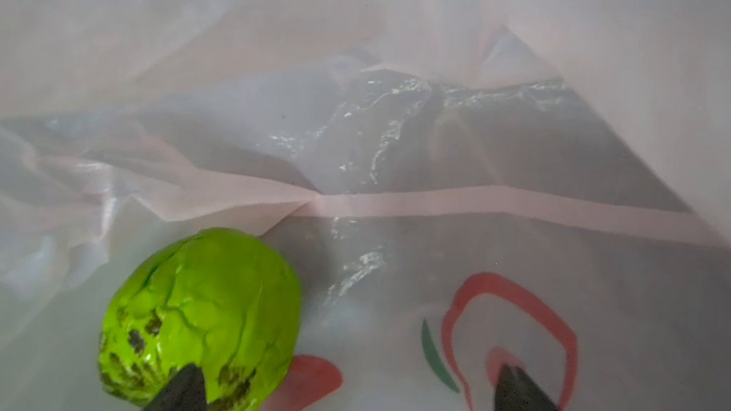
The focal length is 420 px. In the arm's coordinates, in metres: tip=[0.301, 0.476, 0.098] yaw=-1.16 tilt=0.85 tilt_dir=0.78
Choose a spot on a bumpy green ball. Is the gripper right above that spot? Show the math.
Bumpy green ball: pixel (201, 322)
Going straight down, the gripper lands at: (430, 341)
Offset right in the picture ≈ -0.066 m
Offset up in the picture ≈ 0.008 m
Picture right, in the arm's axes = (cos(yaw), sin(yaw)) = (cos(-1.16), sin(-1.16)) = (0.399, -0.917)
Picture up, in the arm's axes = (-sin(yaw), cos(yaw)) = (0.917, 0.399)
Move = offset right × picture right + offset up × picture up = -0.066 × (0.399, -0.917) + 0.008 × (0.917, 0.399) = (-0.019, 0.064) m
Goal = tip + move = (0.301, 0.476) + (-0.019, 0.064) = (0.282, 0.540) m
Length of the move = √((-0.019)² + 0.064²) = 0.067 m
Lined up (within 0.02 m)? 0.067 ≥ 0.02, so no
